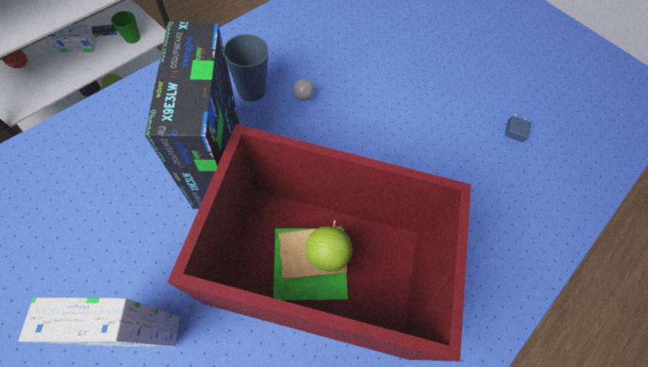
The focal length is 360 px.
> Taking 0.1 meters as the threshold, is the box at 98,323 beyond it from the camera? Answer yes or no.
yes
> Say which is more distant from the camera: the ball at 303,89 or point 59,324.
the ball at 303,89
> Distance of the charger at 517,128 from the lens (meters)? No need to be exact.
0.67 meters
